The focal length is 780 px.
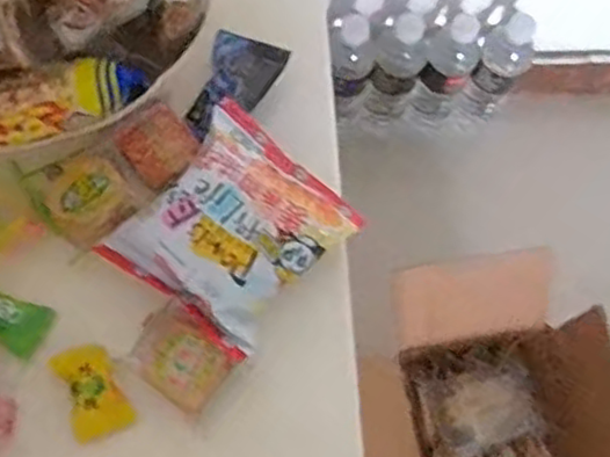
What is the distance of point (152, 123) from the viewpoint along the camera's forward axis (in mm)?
463

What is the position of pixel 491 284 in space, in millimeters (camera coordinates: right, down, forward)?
(186, 56, 787)

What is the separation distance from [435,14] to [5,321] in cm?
67.2

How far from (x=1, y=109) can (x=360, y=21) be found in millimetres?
562

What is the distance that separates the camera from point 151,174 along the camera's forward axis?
0.46m

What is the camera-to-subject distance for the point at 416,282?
0.81 metres

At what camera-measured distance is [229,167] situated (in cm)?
41.7

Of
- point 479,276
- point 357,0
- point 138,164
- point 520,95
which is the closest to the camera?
point 138,164

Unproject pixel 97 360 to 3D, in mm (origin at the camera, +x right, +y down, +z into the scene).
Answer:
(-111, 70, 415)

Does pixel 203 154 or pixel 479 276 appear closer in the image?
pixel 203 154

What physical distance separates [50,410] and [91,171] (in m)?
0.13

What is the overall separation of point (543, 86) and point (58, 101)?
0.83 meters

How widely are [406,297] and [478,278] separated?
0.245 feet

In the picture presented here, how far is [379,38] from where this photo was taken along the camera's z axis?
939 millimetres

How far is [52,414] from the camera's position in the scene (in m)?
0.41

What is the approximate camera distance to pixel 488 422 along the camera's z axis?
0.79 m

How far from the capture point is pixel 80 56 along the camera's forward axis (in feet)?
1.30

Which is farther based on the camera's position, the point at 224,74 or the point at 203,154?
the point at 224,74

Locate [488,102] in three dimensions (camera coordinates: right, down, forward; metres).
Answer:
(0.231, -0.159, 0.981)

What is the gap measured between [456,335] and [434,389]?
0.260ft

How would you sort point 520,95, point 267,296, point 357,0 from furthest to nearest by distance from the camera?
point 520,95 > point 357,0 > point 267,296

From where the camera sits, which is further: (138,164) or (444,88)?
(444,88)

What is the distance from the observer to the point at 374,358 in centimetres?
79.5
